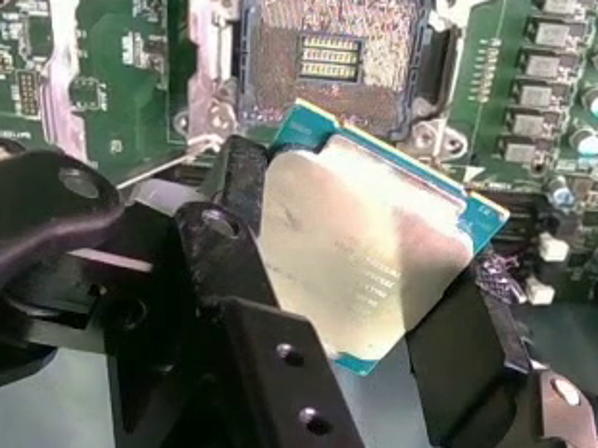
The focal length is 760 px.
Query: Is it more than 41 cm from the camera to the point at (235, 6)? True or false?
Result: false
